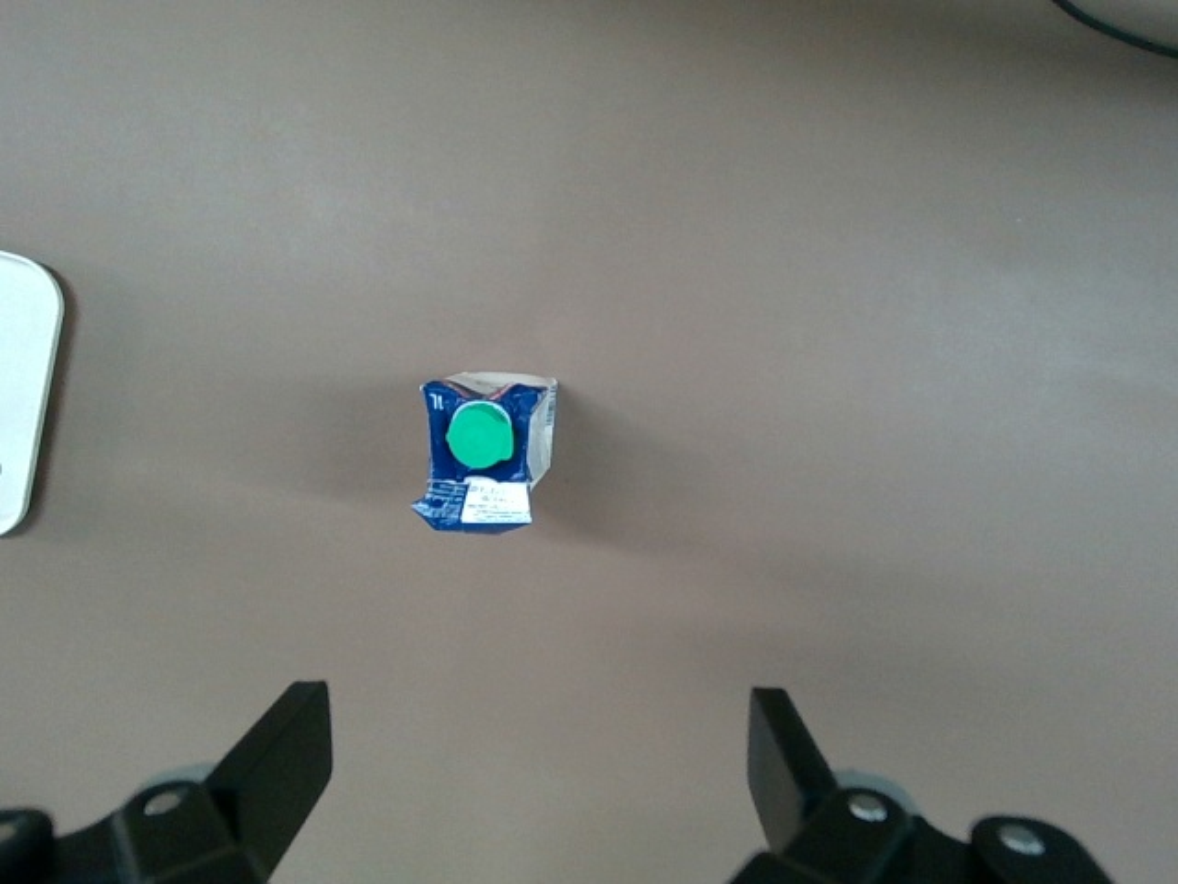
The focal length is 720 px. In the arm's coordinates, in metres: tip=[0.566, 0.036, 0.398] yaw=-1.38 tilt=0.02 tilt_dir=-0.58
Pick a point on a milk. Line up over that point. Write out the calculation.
Milk: at (483, 453)
Going straight down, the gripper lands at: (569, 468)
Error right in the picture ~ -0.040 m
Error up in the picture ~ 0.035 m
Picture right, in the arm's axes = (cos(yaw), sin(yaw)) = (cos(-1.38), sin(-1.38)) = (0.190, -0.982)
Picture up, in the arm's axes = (-sin(yaw), cos(yaw)) = (0.982, 0.190)
Move = error right * picture right + error up * picture up = -0.040 * (0.190, -0.982) + 0.035 * (0.982, 0.190) = (0.027, 0.046) m
Goal = tip + move = (0.566, 0.036) + (0.027, 0.046) = (0.593, 0.082) m
Length of the move = sqrt(0.027**2 + 0.046**2) = 0.053 m
Already lined up (within 0.02 m)? 0.053 >= 0.02, so no
